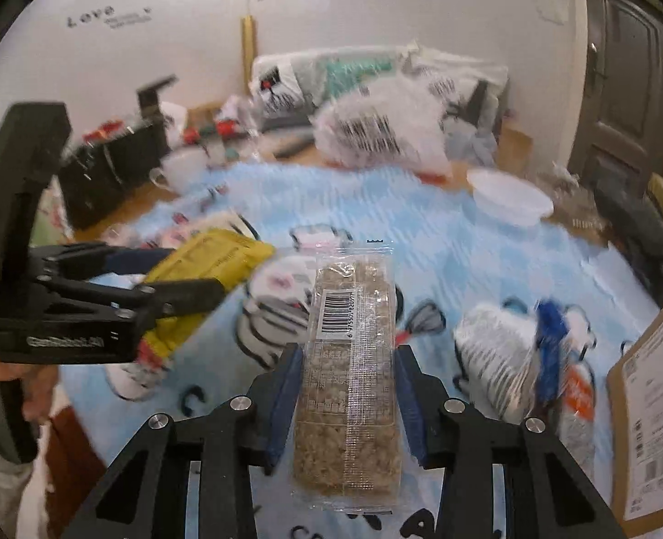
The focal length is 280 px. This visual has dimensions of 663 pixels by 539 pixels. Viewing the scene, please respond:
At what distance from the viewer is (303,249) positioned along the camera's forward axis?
0.288 m

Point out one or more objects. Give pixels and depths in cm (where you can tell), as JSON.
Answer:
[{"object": "crumpled white printed snack bag", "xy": [496, 358], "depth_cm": 12.8}, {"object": "clear-wrapped cereal bar", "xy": [352, 372]}, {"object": "blue-and-orange packet", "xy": [559, 363], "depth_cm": 9.9}]

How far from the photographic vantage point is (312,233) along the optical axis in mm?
312

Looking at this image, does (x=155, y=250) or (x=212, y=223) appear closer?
(x=155, y=250)

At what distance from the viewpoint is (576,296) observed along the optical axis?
220mm

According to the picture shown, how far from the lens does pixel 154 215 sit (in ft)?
1.192

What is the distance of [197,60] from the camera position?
144.0 centimetres

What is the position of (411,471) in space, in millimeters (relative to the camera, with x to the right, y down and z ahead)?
(44, 113, 123)

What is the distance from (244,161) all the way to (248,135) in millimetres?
200

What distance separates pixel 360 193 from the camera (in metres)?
0.382

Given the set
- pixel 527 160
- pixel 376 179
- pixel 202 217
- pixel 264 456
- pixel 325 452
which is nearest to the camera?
pixel 264 456

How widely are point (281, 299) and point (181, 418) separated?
12.6cm

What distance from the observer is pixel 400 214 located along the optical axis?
1.131 feet

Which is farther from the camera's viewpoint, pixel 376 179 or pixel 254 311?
pixel 376 179

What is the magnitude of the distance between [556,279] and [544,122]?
5.057ft

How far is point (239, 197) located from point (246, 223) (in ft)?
0.245

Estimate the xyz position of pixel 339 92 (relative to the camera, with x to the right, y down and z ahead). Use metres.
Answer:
(0.036, -1.039, 1.416)

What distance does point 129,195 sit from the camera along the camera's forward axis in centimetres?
44.9
